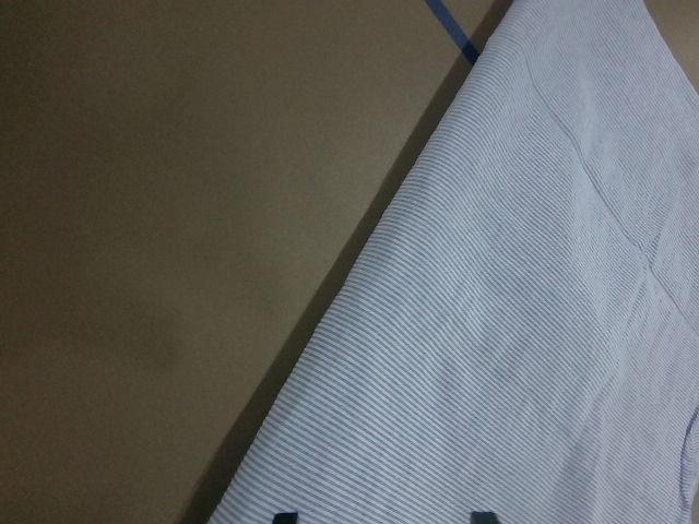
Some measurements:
Camera-to-point at [339, 241] range?
0.247 metres
How far is the point at [157, 342] from me, looking through this camera?
0.204 metres
What distance is the point at [23, 320] from the camera at?
0.181 metres
Please report the distance between the lens and the point at [38, 209].
0.183 metres
the point at [8, 179] vs the point at [650, 214], which is further away
the point at [650, 214]
Depth reading at the point at [666, 173]?
0.394 metres
